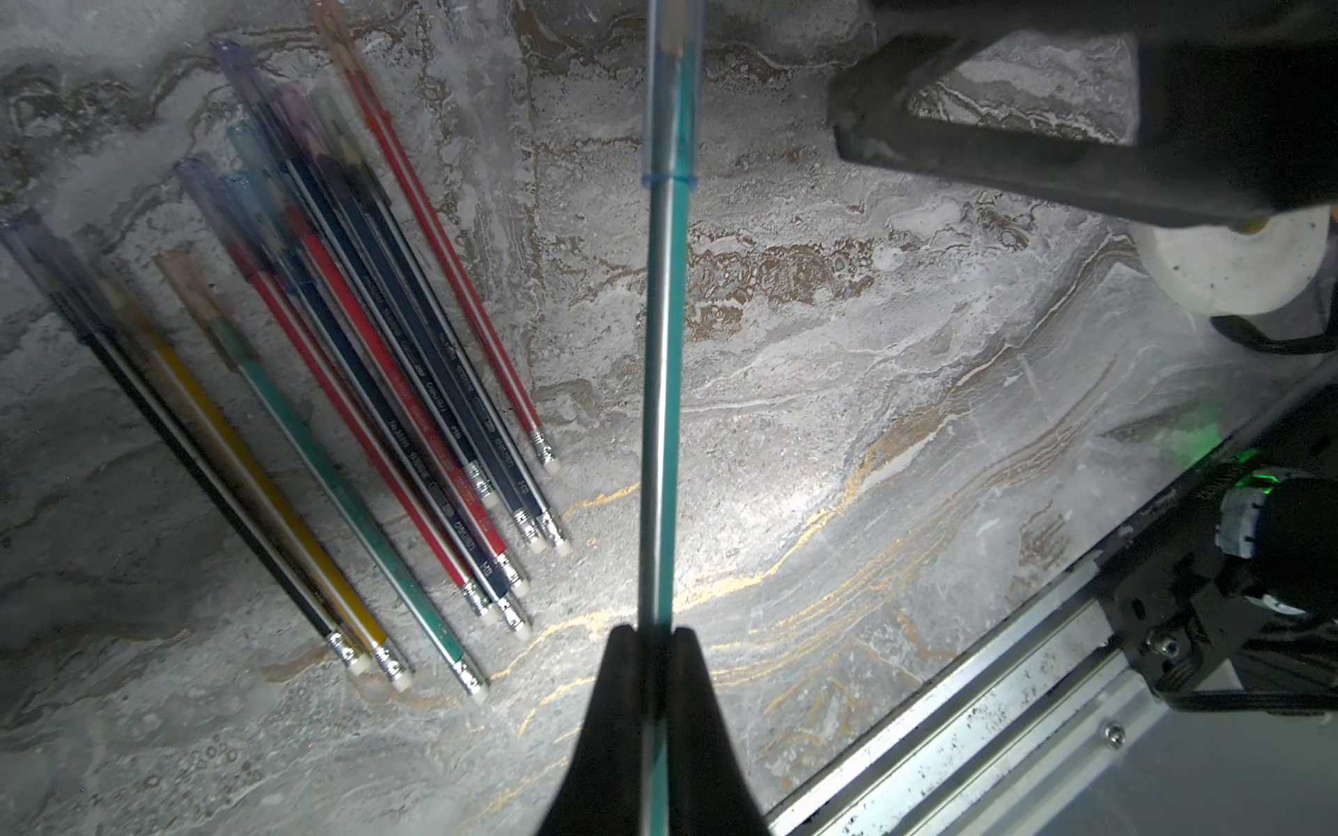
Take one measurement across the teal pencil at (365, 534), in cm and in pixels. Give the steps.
Actual span: about 20.3 cm
Opposite edges: (166, 252), (482, 700)
Span in pixels = sqrt((482 - 166)^2 + (700 - 252)^2) = 548 px
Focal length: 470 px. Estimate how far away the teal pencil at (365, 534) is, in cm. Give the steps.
Distance from the camera = focal length * actual span / span in pixels = 470 * 20.3 / 548 = 17.4 cm
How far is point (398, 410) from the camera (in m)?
0.191
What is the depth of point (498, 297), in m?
0.198
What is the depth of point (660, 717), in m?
0.089
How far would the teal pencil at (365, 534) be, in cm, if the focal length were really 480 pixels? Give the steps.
Distance from the camera = focal length * actual span / span in pixels = 480 * 20.3 / 548 = 17.8 cm
